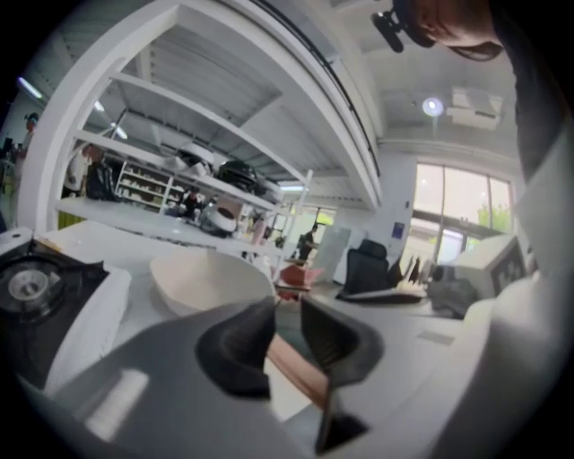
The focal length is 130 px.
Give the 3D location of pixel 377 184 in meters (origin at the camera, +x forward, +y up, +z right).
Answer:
(2.805, 1.091, 2.123)

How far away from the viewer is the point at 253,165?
57.07 inches

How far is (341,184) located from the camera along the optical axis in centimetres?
339.2

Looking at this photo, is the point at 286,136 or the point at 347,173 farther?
the point at 347,173

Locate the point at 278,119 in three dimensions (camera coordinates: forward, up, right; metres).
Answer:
(1.760, 1.721, -0.155)

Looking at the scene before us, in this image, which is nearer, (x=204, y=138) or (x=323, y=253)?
(x=204, y=138)

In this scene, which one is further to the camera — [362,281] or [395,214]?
[395,214]

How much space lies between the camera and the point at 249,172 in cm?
98.3

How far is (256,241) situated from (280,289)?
23.49 inches

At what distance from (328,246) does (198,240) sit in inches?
144.28

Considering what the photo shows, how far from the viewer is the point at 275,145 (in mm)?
2544

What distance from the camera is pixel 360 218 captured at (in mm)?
3935

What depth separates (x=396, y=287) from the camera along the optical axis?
2.811 m

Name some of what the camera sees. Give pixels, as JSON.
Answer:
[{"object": "stove", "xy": [45, 297]}, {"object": "handle", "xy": [295, 368]}, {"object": "pan bowl", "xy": [206, 280]}]

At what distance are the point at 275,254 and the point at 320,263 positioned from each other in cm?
298.8

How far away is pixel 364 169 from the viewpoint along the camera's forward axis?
7.517 ft

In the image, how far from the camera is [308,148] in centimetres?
233.7

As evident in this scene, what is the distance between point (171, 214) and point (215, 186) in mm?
3024
